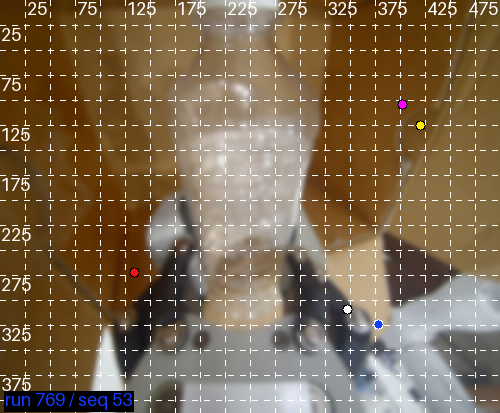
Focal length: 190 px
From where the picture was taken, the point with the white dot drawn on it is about 68 millimeters away.
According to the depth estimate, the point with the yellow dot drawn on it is 162 millimeters from the camera.
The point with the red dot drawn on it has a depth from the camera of 176 millimeters.
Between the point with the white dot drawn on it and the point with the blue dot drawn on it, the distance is 225 millimeters.
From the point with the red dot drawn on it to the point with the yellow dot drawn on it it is 302 millimeters.
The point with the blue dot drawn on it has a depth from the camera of 220 millimeters.
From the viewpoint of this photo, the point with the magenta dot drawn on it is 169 millimeters away.
